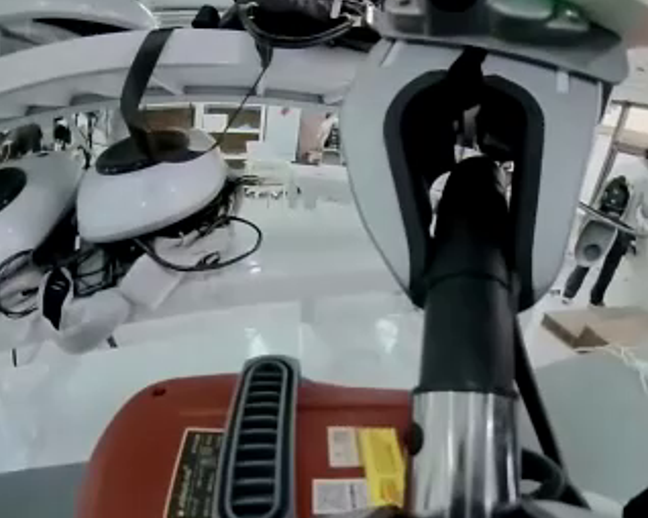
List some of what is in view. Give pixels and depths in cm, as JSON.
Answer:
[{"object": "wand", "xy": [457, 484], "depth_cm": 6.6}]

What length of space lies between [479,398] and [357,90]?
12.7cm

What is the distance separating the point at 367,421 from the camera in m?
0.186

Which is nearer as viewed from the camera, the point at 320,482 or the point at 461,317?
the point at 461,317

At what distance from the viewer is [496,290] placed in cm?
8.7

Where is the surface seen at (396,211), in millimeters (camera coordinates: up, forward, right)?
(18, 115, 25)

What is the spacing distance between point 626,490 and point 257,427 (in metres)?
0.903

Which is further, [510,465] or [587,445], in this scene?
[587,445]

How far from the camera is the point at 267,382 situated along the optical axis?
16.3 cm

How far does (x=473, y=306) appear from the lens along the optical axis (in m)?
0.083

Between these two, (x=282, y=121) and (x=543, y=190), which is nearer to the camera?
(x=543, y=190)

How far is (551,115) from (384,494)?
0.196 meters

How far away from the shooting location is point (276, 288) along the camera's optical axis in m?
0.596

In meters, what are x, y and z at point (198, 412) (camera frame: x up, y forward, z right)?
(-0.089, 0.186, -0.084)

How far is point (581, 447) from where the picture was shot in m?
0.503

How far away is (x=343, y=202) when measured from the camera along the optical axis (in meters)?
1.273

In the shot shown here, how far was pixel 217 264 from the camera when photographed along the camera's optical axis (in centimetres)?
60.5

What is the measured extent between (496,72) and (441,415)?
0.129 meters
